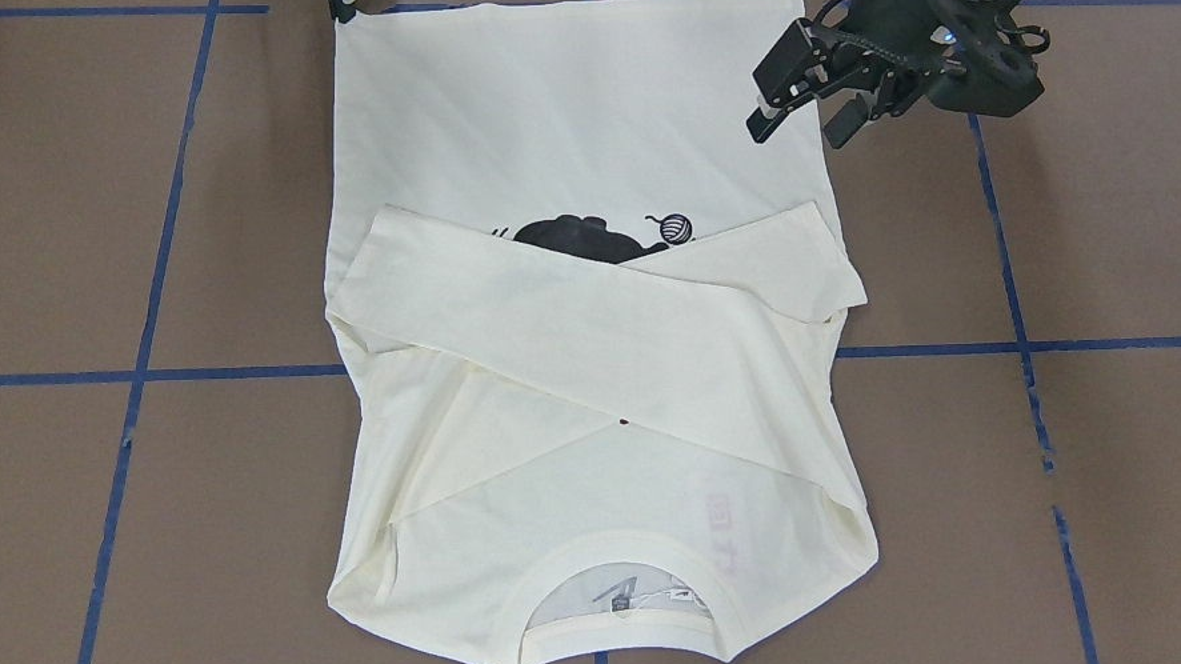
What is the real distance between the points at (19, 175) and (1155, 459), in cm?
108.7
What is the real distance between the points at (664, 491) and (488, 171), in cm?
34.9
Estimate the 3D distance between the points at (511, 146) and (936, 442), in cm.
48.8
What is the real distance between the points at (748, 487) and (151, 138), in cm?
66.9
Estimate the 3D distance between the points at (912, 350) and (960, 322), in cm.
5.8
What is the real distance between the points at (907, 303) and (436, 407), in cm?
44.4
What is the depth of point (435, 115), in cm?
93.2
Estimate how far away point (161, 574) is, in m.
0.748
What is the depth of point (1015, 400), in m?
0.842
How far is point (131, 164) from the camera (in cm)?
89.3
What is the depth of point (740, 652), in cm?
73.0
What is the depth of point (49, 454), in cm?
78.2
